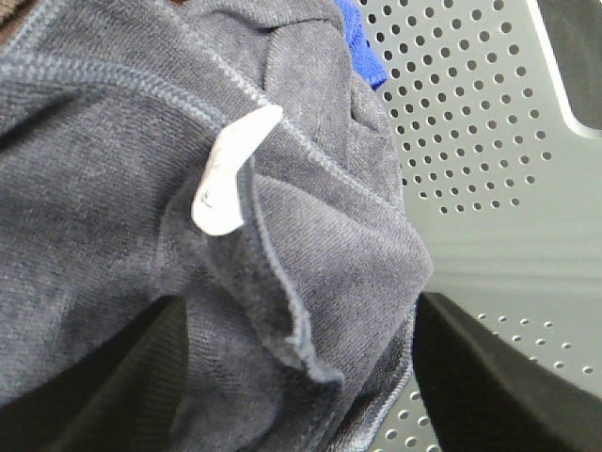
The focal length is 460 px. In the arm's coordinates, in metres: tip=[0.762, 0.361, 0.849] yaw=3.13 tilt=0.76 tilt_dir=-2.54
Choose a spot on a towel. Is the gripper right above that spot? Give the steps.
Towel: at (121, 188)
Spot straight below the gripper: (231, 308)
Gap right in the image ≈ -0.032 m
Gap up in the image ≈ 0.037 m
Image right, in the arm's axes = (cos(yaw), sin(yaw)) = (cos(3.13), sin(3.13)) = (-1.000, 0.012)
Image up, in the arm's axes = (-sin(yaw), cos(yaw)) = (-0.012, -1.000)
Move = gap right · image right + gap up · image up = -0.032 · (-1.000, 0.012) + 0.037 · (-0.012, -1.000) = (0.032, -0.037) m
Target = tip + move = (0.762, 0.361) + (0.032, -0.037) = (0.794, 0.324) m
Distance to move = √(0.032² + (-0.037)²) = 0.049 m
Lined up (within 0.02 m)? 0.049 ≥ 0.02, so no
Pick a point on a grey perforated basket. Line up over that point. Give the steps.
Grey perforated basket: at (489, 142)
Spot straight below the gripper: (231, 308)
Gap right in the image ≈ 0.144 m
Gap up in the image ≈ 0.070 m
Image right, in the arm's axes = (cos(yaw), sin(yaw)) = (cos(3.13), sin(3.13)) = (-1.000, 0.012)
Image up, in the arm's axes = (-sin(yaw), cos(yaw)) = (-0.012, -1.000)
Move = gap right · image right + gap up · image up = 0.144 · (-1.000, 0.012) + 0.070 · (-0.012, -1.000) = (-0.145, -0.068) m
Target = tip + move = (0.762, 0.361) + (-0.145, -0.068) = (0.617, 0.293) m
Distance to move = √((-0.145)² + (-0.068)²) = 0.160 m
Lined up already (within 0.02 m)? 0.160 ≥ 0.02, so no
